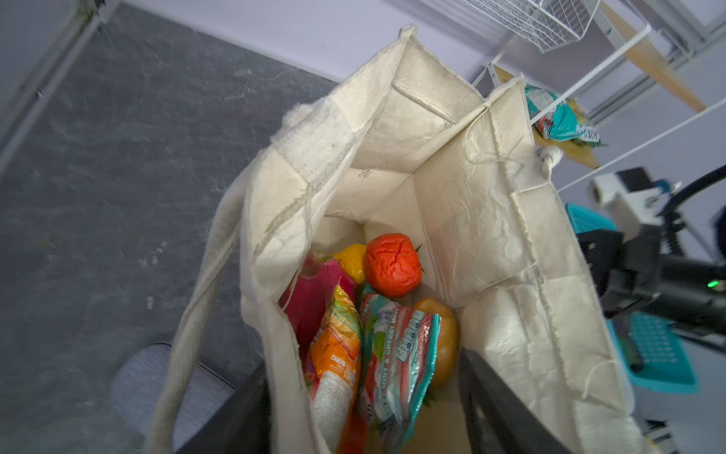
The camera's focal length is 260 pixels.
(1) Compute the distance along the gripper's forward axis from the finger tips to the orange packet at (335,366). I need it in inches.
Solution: 2.1 in
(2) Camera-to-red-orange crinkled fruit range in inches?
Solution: 9.6 in
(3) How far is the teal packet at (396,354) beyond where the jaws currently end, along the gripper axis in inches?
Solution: 1.9 in
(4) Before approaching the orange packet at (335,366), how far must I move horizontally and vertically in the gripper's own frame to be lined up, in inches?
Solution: left by 0.8 in and down by 2.8 in
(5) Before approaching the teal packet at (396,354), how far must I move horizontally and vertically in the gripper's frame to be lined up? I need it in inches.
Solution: right by 0.8 in and down by 2.1 in
